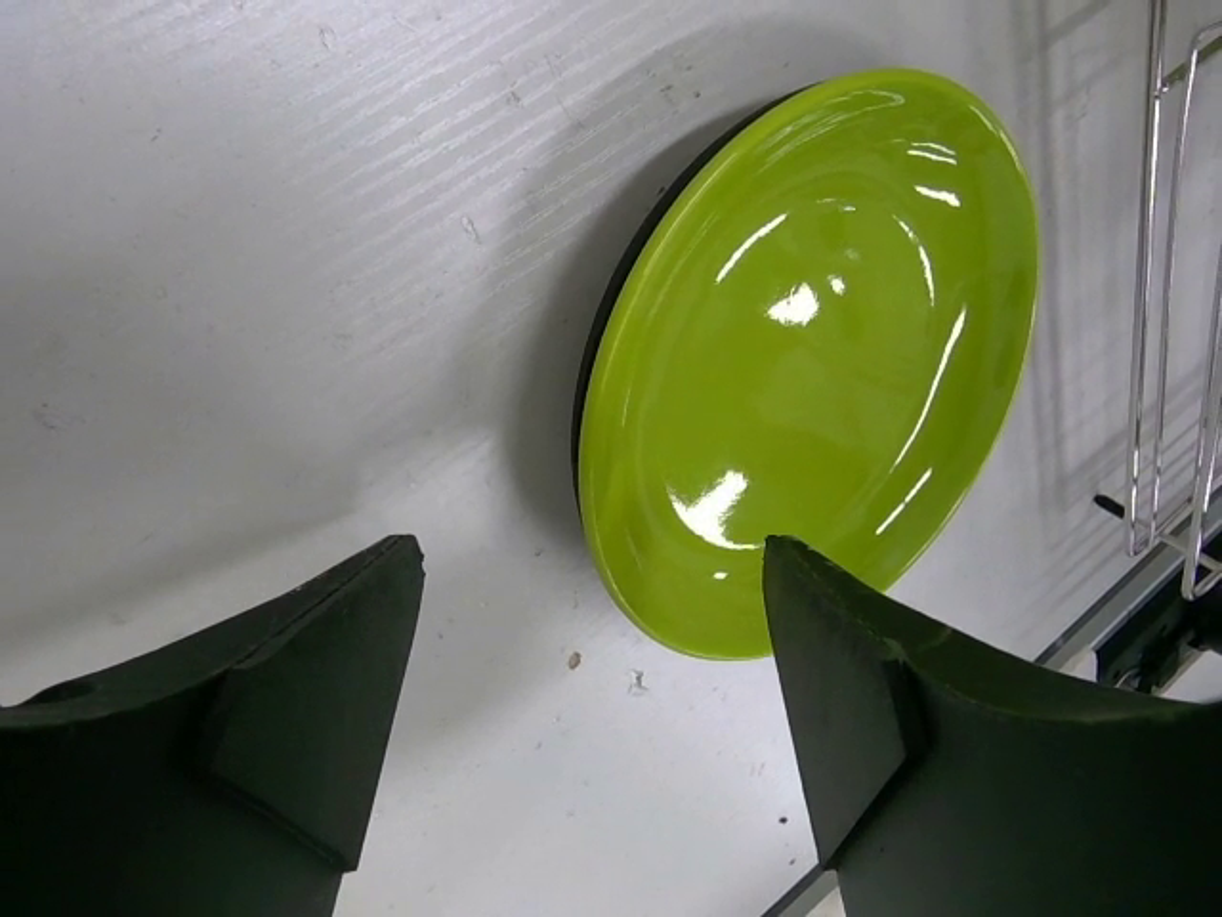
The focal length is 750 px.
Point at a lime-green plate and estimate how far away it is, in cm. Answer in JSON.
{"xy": [812, 344], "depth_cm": 19.3}
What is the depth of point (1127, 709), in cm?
5.7
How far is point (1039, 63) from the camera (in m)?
0.20
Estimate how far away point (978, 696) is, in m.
0.07
